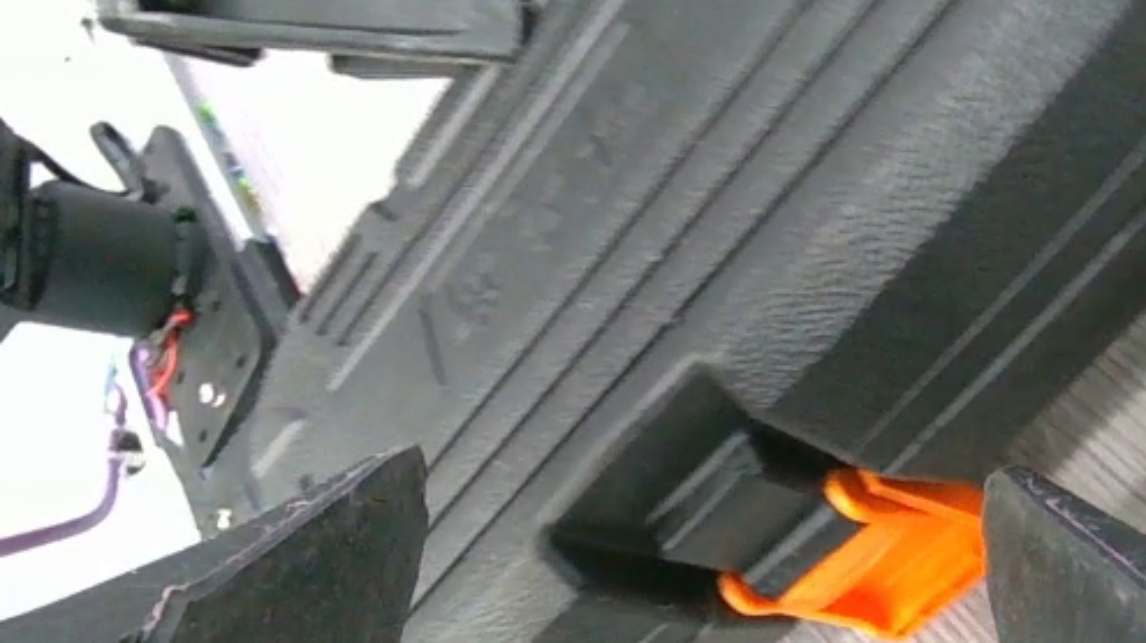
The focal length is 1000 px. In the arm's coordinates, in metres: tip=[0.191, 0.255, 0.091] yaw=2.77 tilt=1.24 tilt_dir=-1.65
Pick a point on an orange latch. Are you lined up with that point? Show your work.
Orange latch: at (867, 558)
Going straight down, the gripper lands at: (744, 487)
Gap right in the image ≈ 0.001 m
Gap up in the image ≈ -0.009 m
Image right, in the arm's axes = (cos(yaw), sin(yaw)) = (cos(2.77), sin(2.77)) = (-0.932, 0.363)
Image up, in the arm's axes = (-sin(yaw), cos(yaw)) = (-0.363, -0.932)
Move = gap right × image right + gap up × image up = 0.001 × (-0.932, 0.363) + (-0.009) × (-0.363, -0.932) = (0.002, 0.009) m
Goal = tip + move = (0.191, 0.255) + (0.002, 0.009) = (0.193, 0.264) m
Distance to move = √(0.002² + 0.009²) = 0.009 m
Lined up (within 0.02 m)? 0.009 < 0.02, so yes
